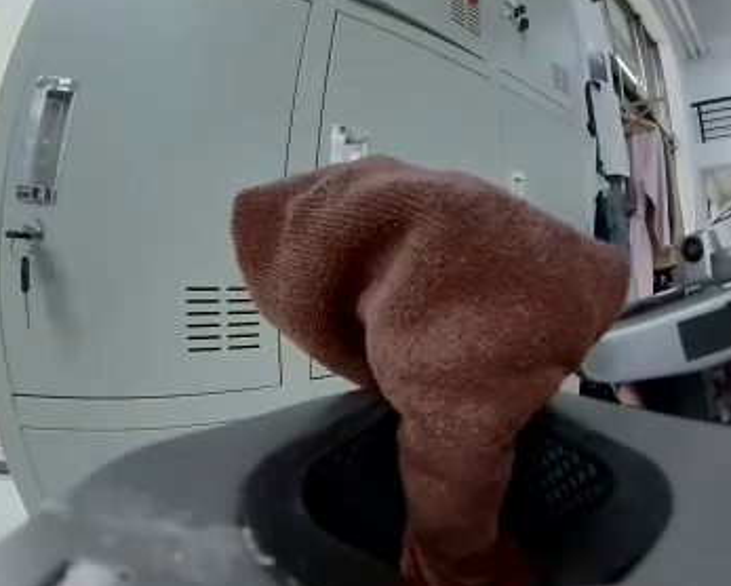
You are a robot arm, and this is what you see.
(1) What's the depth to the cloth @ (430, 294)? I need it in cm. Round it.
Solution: ~7 centimetres.
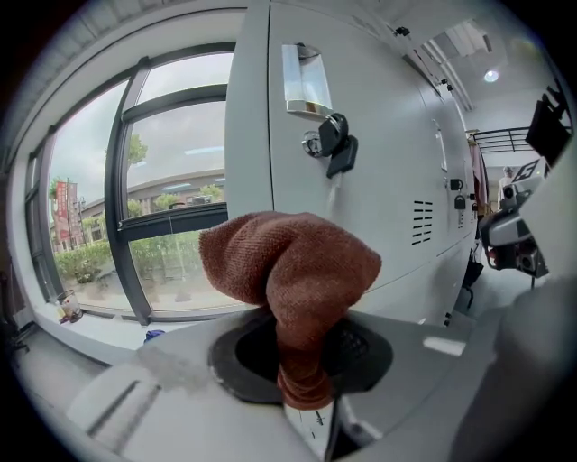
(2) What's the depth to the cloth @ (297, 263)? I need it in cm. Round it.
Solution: ~7 centimetres.
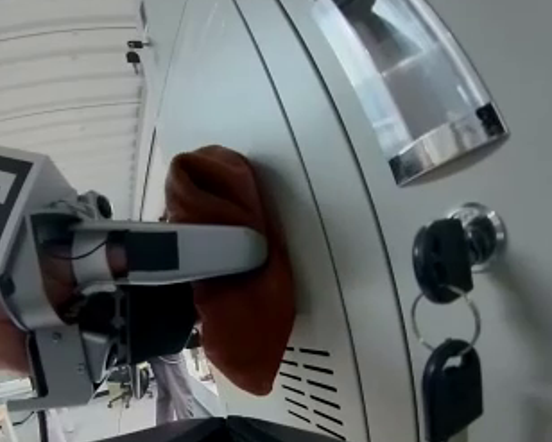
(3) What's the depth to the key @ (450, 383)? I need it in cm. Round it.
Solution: ~6 centimetres.
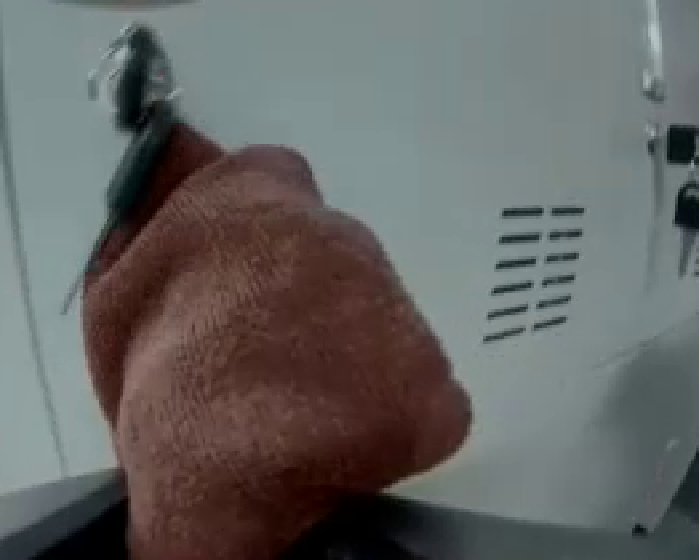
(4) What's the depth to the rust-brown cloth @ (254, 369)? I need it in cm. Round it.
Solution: ~7 centimetres.
